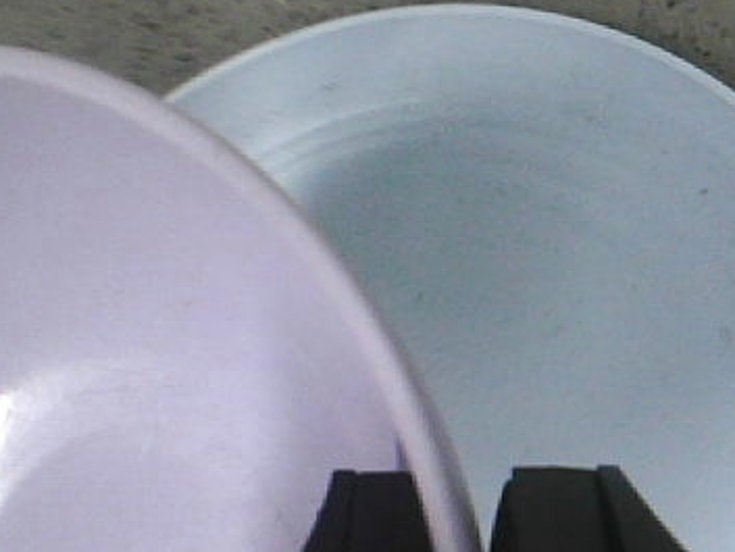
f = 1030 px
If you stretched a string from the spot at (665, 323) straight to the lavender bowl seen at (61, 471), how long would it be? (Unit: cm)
13.4 cm.

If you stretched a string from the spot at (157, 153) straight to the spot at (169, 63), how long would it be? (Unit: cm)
19.8 cm.

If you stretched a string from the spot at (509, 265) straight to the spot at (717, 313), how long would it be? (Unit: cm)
5.0 cm.

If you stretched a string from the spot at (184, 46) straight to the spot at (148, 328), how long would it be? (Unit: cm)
18.3 cm.

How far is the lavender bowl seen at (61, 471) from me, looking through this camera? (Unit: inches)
6.3 in.

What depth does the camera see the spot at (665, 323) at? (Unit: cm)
23.0 cm.

